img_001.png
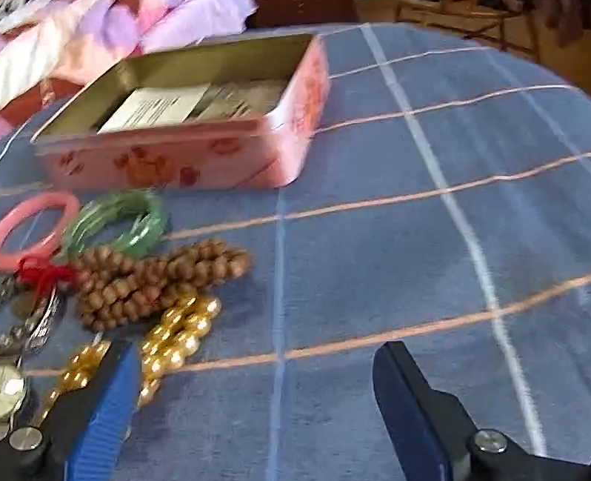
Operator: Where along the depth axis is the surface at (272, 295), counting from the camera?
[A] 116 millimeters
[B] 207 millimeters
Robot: B
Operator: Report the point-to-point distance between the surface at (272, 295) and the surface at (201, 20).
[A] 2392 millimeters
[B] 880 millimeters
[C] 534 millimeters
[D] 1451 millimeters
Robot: D
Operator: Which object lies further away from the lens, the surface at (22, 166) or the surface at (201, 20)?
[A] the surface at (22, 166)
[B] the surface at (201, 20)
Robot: B
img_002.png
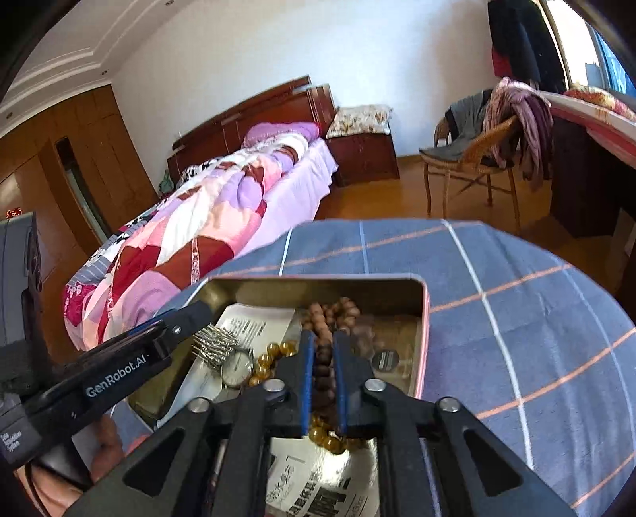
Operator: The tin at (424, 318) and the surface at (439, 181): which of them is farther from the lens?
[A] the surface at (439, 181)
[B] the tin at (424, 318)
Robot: A
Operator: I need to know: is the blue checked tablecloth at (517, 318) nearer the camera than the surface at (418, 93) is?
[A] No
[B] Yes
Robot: B
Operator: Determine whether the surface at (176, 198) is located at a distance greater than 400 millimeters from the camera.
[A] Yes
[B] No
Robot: A
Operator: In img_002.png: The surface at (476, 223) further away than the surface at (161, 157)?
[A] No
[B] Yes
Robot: A
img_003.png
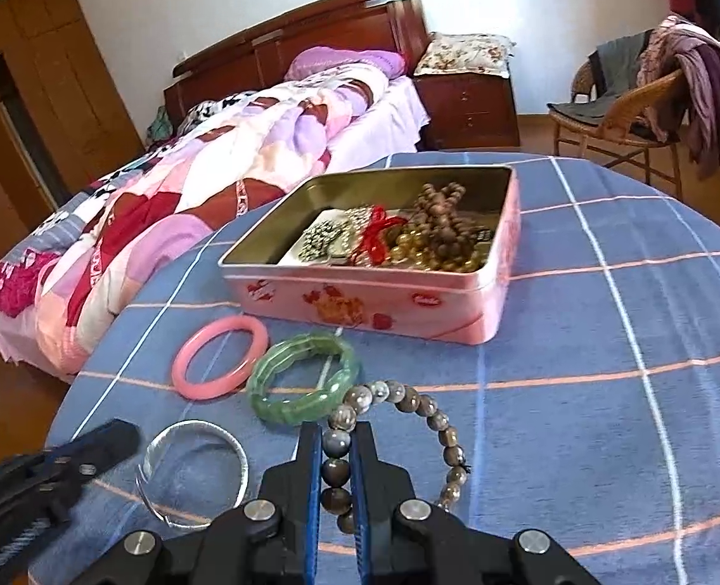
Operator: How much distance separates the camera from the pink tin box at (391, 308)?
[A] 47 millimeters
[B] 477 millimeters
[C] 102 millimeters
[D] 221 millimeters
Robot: D
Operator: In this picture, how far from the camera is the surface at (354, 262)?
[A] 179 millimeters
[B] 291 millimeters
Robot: B
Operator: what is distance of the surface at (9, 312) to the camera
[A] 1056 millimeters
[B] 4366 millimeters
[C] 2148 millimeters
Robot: A
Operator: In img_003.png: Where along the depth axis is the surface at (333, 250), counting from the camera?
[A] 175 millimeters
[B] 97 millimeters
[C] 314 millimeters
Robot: C
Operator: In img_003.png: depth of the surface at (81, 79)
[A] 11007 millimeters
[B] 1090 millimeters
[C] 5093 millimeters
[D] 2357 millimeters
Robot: D
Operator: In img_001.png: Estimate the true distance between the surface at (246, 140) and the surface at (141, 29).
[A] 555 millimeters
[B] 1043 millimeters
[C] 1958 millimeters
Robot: B
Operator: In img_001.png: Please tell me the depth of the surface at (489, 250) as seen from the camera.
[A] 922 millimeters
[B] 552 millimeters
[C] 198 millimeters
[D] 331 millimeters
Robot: C
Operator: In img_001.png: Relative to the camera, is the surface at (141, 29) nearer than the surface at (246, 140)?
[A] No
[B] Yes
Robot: A
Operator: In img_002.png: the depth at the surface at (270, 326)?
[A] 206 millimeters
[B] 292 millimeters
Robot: A
